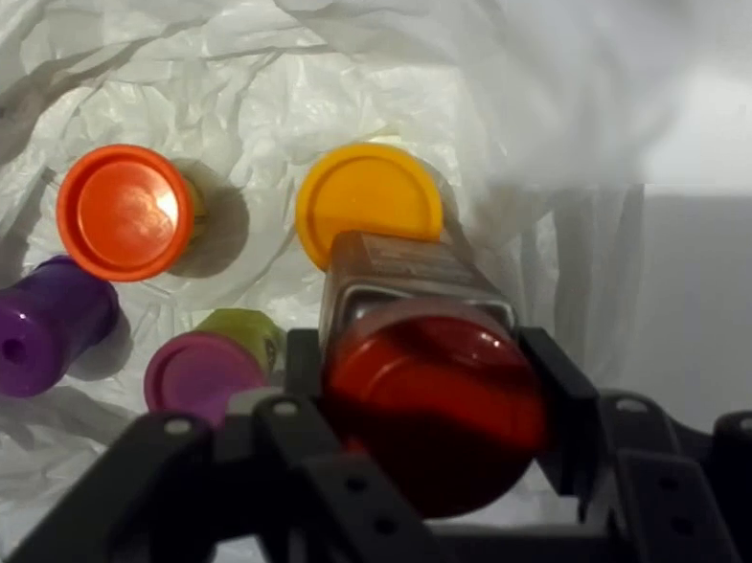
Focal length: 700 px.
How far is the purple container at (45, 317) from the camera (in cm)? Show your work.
Physical size ≈ 4.0 cm
Edge pixels: (5, 288), (72, 360)
Apparent size = sqrt((72 - 5)^2 + (360 - 288)^2) = 98 px
Depth = focal length * physical size / apparent size = 700 * 4.0 / 98 = 28.6 cm
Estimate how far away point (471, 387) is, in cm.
13.8
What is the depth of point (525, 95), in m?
0.242
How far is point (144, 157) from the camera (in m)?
0.255
